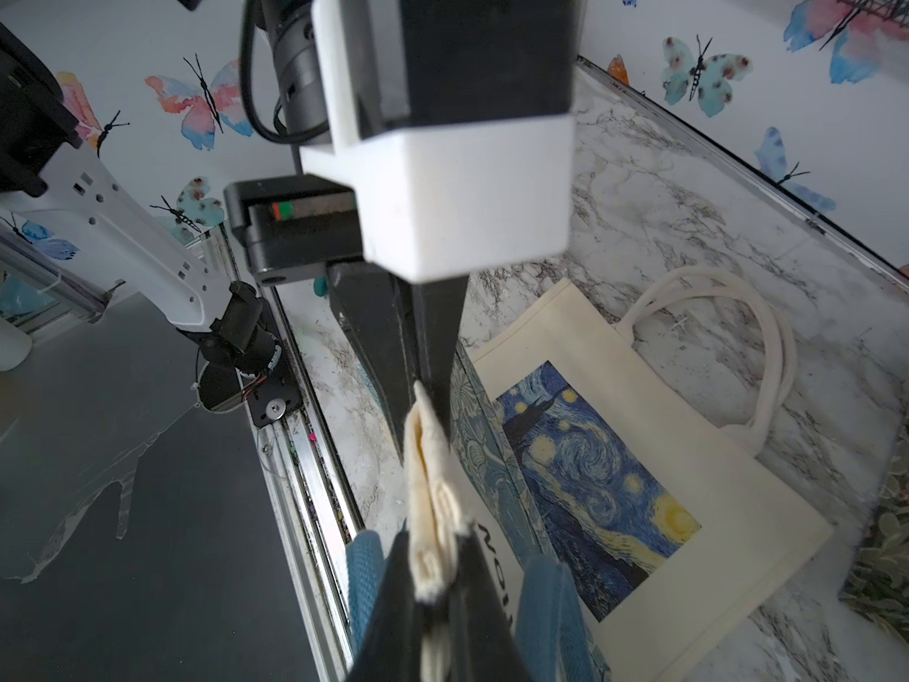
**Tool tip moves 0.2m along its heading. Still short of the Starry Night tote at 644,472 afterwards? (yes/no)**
Yes.

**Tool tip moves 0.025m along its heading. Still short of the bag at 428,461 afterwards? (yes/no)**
No.

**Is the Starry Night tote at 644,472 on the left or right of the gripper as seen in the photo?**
Right.

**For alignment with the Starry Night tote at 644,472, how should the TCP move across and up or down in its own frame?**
Right by 0.245m, then down by 0.229m.

